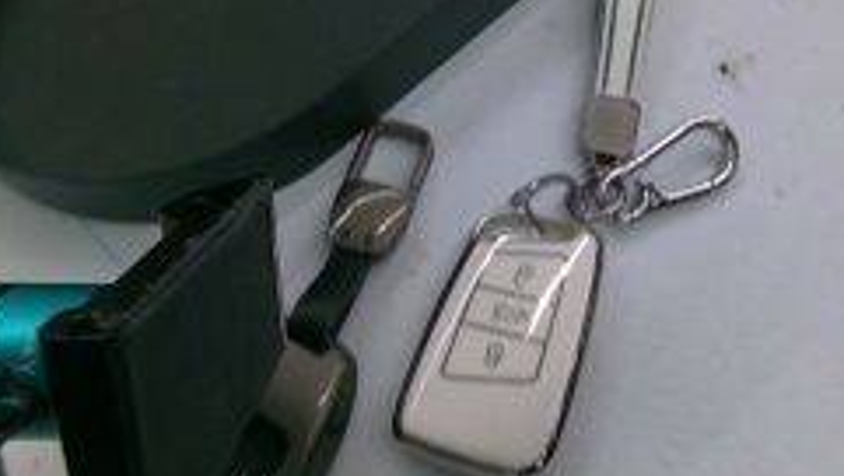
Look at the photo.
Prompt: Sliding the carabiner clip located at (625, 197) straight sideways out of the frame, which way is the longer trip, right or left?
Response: left

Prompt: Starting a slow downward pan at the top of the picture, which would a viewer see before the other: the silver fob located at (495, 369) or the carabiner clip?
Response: the carabiner clip

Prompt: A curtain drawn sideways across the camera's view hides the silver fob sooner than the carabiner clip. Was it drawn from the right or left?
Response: left

